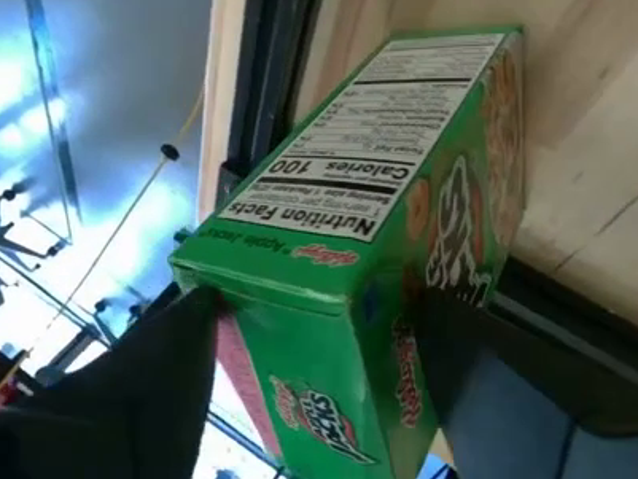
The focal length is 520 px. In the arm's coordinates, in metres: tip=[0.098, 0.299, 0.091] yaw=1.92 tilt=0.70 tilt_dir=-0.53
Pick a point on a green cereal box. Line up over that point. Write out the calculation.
Green cereal box: pixel (403, 218)
Where the gripper would land: (326, 312)
Gap right in the picture: about 0.009 m
Gap up in the picture: about 0.024 m
Picture right, in the arm's axes = (cos(yaw), sin(yaw)) = (cos(1.92), sin(1.92)) = (-0.342, 0.940)
Picture up, in the arm's axes = (-sin(yaw), cos(yaw)) = (-0.940, -0.342)
Move = gap right * picture right + gap up * picture up = 0.009 * (-0.342, 0.940) + 0.024 * (-0.940, -0.342) = (-0.026, 0.000) m
Target = tip + move = (0.098, 0.299) + (-0.026, 0.000) = (0.072, 0.299) m
Distance to move = sqrt((-0.026)^2 + 0.000^2) = 0.026 m
Lined up already (within 0.02 m)? 0.026 >= 0.02, so no
